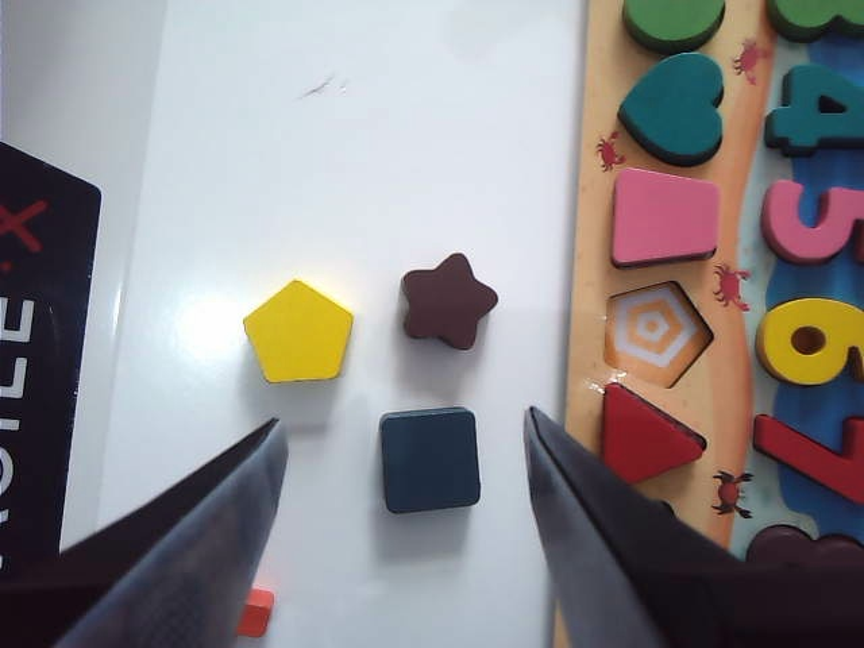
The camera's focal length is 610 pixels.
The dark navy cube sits 7 cm from the gripper's fingertips.
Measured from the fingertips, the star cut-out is 8 cm away.
